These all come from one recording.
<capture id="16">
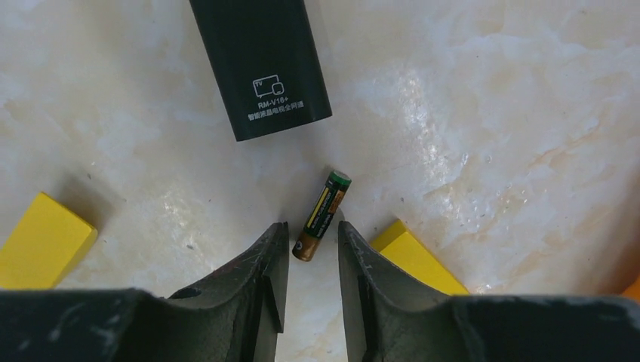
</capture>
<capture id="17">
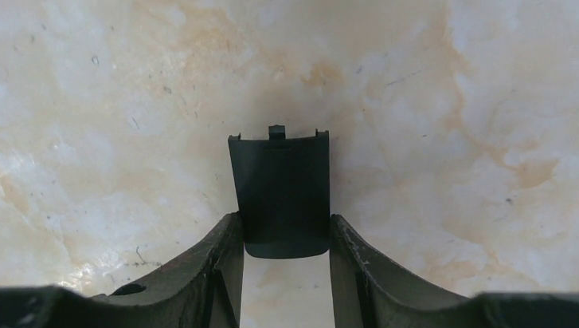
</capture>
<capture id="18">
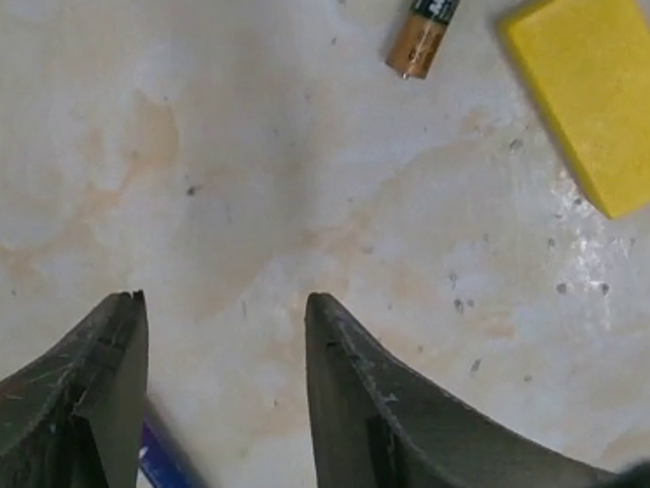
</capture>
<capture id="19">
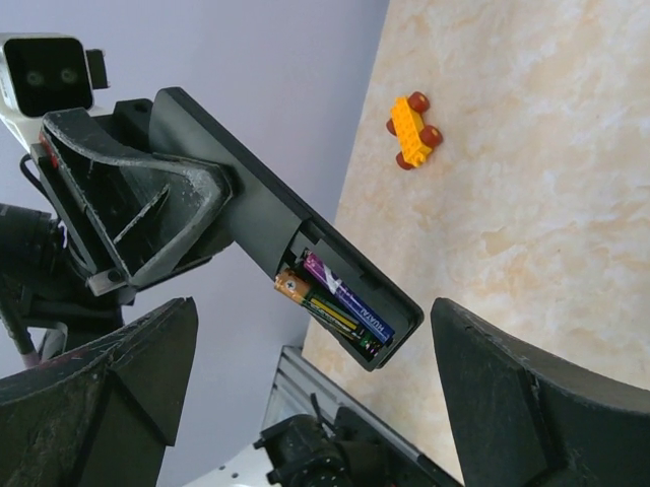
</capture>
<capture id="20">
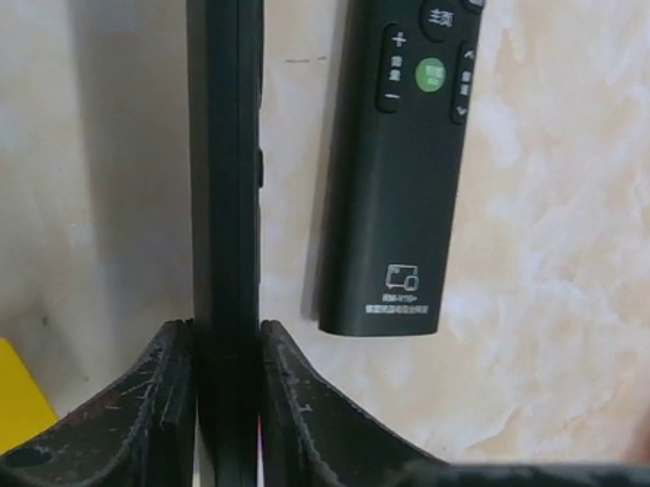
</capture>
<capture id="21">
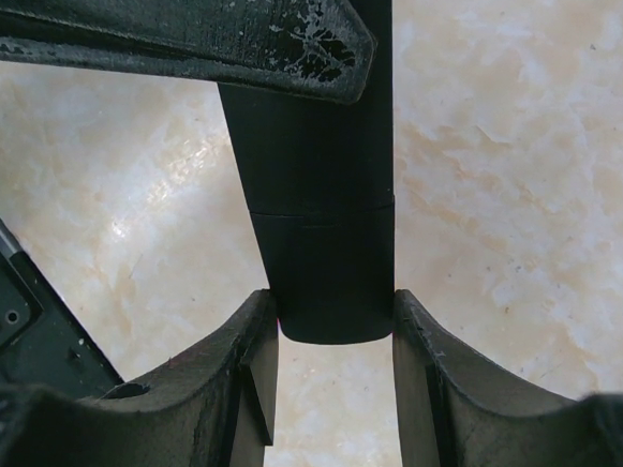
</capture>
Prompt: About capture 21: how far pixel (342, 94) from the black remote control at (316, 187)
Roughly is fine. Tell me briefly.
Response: Best guess: 0.03 m.

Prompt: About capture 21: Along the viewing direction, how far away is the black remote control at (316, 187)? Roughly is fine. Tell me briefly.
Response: About 0.12 m from the camera.

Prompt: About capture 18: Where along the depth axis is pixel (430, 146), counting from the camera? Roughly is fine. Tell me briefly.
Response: Approximately 0.18 m.

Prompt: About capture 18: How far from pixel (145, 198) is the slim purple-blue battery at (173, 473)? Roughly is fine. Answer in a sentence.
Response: It's about 0.08 m.

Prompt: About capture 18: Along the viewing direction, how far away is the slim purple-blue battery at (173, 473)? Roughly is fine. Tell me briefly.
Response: 0.21 m, roughly.

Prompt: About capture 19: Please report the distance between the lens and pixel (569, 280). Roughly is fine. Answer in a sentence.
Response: That's 0.38 m.

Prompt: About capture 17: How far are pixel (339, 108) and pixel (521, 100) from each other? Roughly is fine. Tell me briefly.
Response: ~0.08 m

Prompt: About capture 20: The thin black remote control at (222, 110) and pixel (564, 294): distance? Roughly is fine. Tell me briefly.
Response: Estimated: 0.17 m.

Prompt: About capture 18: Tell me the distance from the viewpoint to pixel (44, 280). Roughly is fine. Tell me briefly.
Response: Depth: 0.20 m.

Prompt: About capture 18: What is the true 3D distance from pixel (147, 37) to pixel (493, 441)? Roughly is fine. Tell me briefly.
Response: About 0.13 m.

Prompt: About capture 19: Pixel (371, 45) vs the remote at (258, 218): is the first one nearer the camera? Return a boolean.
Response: false

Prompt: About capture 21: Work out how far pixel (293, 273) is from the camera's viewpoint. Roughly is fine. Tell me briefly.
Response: 0.13 m from the camera.

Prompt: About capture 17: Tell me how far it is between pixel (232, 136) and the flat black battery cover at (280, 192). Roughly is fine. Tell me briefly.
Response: 0.03 m or so.

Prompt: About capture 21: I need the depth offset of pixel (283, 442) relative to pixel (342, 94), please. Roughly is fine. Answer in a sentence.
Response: Pixel (283, 442) sits 0.23 m further back.

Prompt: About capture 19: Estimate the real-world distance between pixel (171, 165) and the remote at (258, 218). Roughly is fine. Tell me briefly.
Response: Approximately 0.04 m.

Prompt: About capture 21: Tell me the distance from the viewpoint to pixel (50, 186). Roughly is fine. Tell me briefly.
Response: 0.35 m, roughly.

